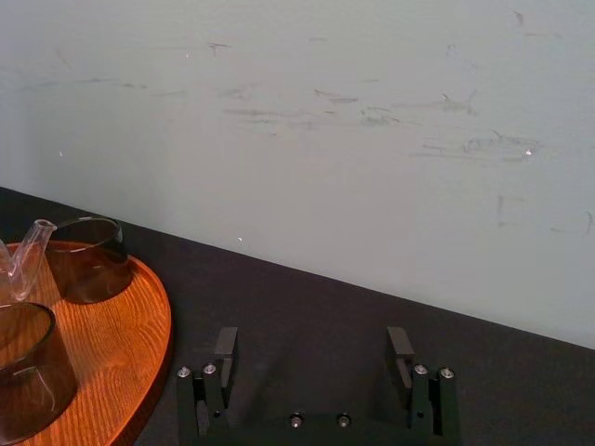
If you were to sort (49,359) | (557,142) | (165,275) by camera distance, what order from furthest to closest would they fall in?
1. (165,275)
2. (557,142)
3. (49,359)

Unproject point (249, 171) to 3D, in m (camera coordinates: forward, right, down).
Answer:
(0.395, -0.054, -0.062)

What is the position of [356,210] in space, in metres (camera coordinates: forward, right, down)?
(0.363, 0.056, -0.018)

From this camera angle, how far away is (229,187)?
0.415 m

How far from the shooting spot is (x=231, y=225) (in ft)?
1.432

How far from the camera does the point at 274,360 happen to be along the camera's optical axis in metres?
0.295

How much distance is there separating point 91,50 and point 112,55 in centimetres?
3.4

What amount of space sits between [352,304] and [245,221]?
6.11 inches

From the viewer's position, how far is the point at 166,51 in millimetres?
377

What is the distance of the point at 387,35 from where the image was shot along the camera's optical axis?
11.43 inches

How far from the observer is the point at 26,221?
512 millimetres

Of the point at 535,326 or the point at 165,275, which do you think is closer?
the point at 535,326

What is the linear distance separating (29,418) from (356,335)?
237 millimetres

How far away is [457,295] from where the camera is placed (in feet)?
1.162

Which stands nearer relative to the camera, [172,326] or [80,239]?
[172,326]

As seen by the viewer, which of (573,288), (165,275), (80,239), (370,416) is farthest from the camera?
(165,275)

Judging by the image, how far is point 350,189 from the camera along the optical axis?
1.167ft

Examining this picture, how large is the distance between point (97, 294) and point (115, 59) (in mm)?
262

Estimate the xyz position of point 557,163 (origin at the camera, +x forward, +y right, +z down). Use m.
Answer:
(0.279, 0.198, -0.050)

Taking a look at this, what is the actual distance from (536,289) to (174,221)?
0.408 metres

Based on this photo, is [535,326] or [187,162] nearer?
[535,326]

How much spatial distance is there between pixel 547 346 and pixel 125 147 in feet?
1.640

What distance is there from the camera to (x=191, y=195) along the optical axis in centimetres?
44.4
